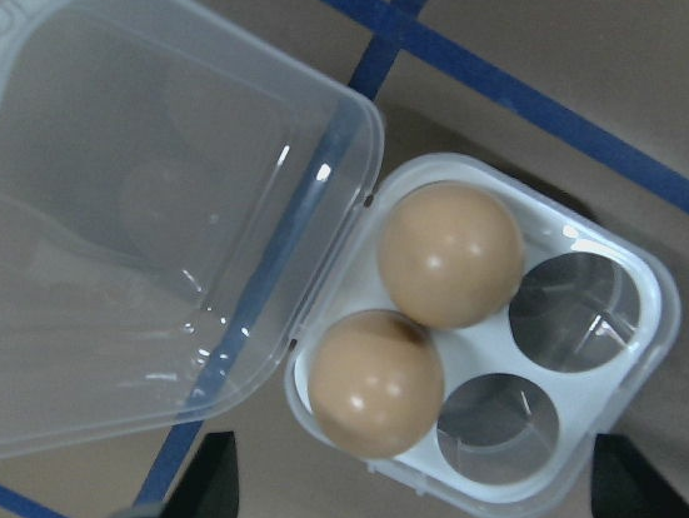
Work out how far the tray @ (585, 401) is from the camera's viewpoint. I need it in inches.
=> 7.4 in
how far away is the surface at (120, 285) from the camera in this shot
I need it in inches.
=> 7.9 in
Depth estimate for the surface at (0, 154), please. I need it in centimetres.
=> 18.1 cm
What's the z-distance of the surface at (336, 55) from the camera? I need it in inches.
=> 7.6 in
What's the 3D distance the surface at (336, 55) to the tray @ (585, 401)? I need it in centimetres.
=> 14.0 cm
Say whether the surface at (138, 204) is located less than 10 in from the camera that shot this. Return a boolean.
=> True
